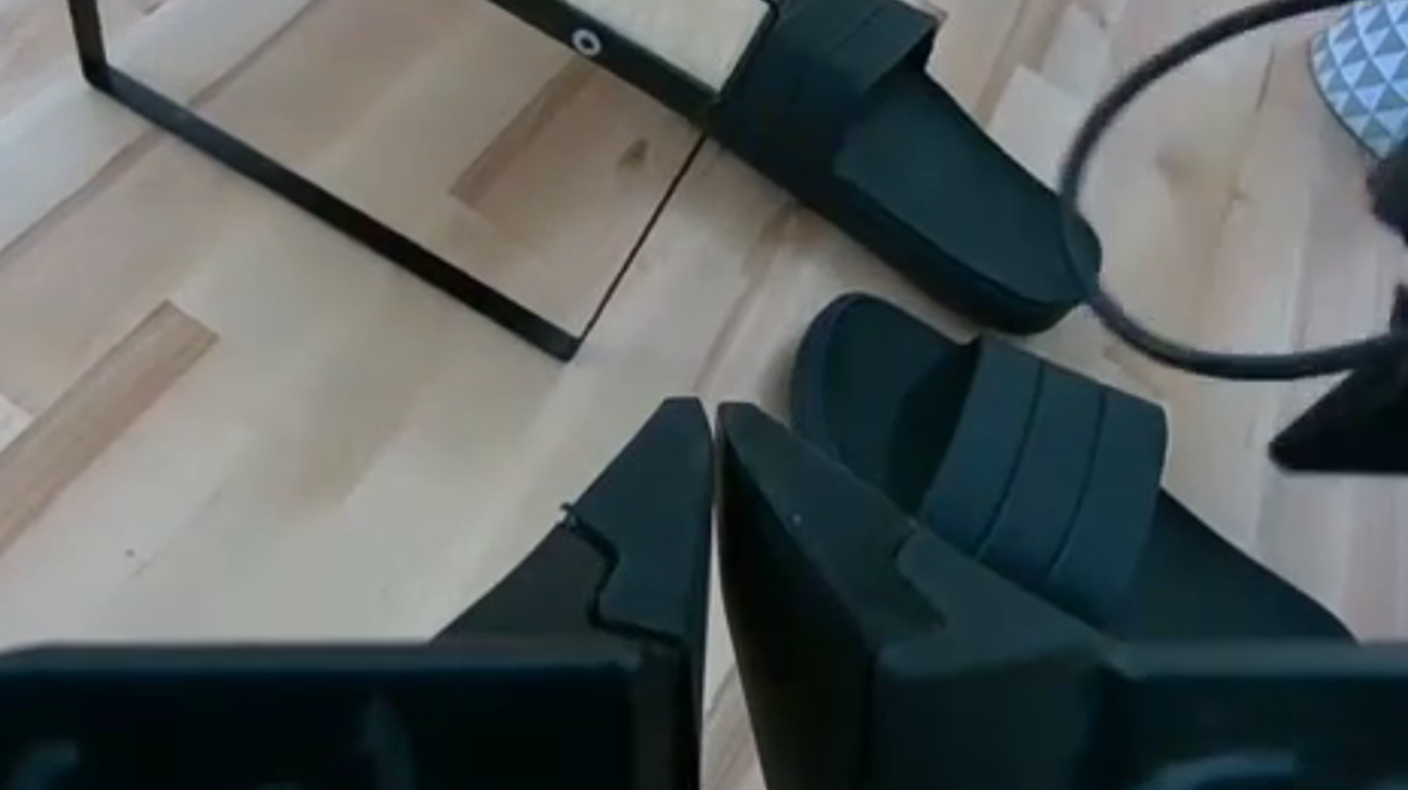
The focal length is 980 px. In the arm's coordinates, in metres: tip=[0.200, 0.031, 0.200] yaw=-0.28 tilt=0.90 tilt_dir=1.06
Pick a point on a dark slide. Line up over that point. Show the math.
Dark slide: at (1009, 446)
Spot straight below the gripper: (461, 674)
Gap right in the picture ≈ 0.177 m
Gap up in the picture ≈ 0.076 m
Picture right, in the arm's axes = (cos(yaw), sin(yaw)) = (cos(-0.28), sin(-0.28)) = (0.961, -0.276)
Picture up, in the arm's axes = (-sin(yaw), cos(yaw)) = (0.276, 0.961)
Move = gap right × picture right + gap up × picture up = 0.177 × (0.961, -0.276) + 0.076 × (0.276, 0.961) = (0.191, 0.024) m
Goal = tip + move = (0.200, 0.031) + (0.191, 0.024) = (0.391, 0.055) m
Length of the move = √(0.191² + 0.024²) = 0.193 m
Already lined up (within 0.02 m)? 0.193 ≥ 0.02, so no
